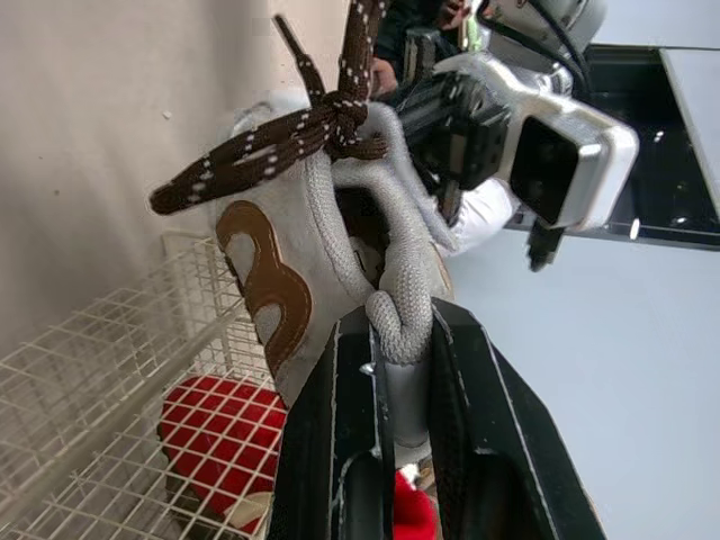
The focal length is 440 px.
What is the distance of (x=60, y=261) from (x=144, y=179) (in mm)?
73

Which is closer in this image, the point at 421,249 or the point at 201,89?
the point at 421,249

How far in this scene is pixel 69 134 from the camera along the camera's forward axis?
8.79 inches

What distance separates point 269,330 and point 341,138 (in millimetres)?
54

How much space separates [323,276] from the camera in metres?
0.11

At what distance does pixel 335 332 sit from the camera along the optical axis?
0.08 meters

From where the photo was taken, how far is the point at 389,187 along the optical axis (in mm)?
108

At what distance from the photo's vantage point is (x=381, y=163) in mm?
111

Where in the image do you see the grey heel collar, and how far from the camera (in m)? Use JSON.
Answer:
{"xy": [398, 327], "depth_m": 0.083}

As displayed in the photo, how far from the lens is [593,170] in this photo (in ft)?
0.60

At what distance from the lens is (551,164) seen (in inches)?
7.71

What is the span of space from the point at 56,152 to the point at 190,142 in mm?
101

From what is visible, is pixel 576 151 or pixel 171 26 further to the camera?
pixel 171 26

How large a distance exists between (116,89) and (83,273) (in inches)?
4.16

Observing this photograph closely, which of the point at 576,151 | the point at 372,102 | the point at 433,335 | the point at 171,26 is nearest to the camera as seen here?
the point at 433,335

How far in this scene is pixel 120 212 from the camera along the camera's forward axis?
0.853ft

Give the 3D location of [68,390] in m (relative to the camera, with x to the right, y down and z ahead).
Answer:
(-0.156, 0.063, 0.234)

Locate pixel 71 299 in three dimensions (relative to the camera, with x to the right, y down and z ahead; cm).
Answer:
(-15.6, 1.4, 23.6)
